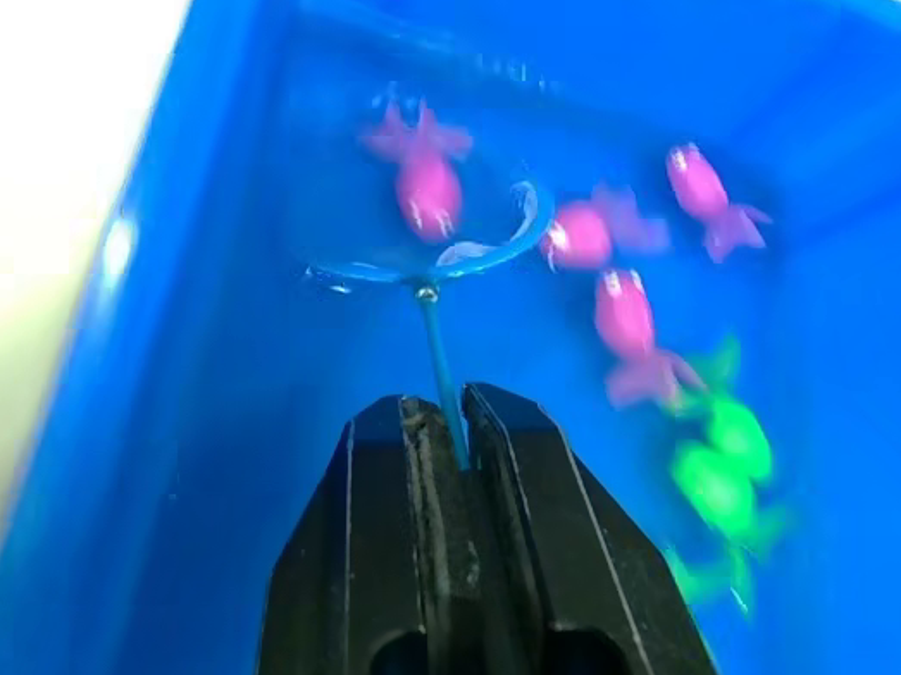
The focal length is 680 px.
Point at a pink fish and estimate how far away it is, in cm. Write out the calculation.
Pixel: (696, 183)
Endpoints: (686, 145), (744, 245)
Span in the image = sqrt((744 - 686)^2 + (245 - 145)^2) = 116 px
Real span ≈ 3.6 cm
Depth = focal length * real span / span in the image = 680 * 3.6 / 116 = 21.1 cm
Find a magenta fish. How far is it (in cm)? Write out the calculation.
Pixel: (650, 372)
Endpoints: (596, 291), (664, 405)
Span in the image = sqrt((664 - 596)^2 + (405 - 291)^2) = 133 px
Real span ≈ 3.7 cm
Depth = focal length * real span / span in the image = 680 * 3.7 / 133 = 18.9 cm
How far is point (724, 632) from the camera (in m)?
0.177
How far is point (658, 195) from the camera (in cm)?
21.2
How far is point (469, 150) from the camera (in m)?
0.195
